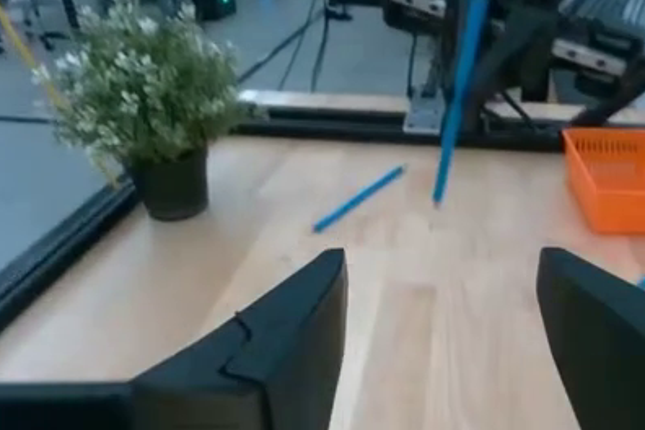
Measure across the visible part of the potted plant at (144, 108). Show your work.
True size ≈ 14.2 cm
Edges: (104, 157), (204, 37)
Apparent size = √((204 - 104)² + (157 - 37)²) = 156 px
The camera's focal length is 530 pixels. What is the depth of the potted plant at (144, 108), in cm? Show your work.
Distance = focal length × true size / apparent size = 530 × 14.2 / 156 = 48.2 cm
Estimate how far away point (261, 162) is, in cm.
68.7
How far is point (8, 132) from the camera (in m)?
2.818
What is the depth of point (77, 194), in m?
2.255
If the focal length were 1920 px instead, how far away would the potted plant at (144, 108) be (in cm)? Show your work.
Distance = focal length × true size / apparent size = 1920 × 14.2 / 156 = 174.8 cm
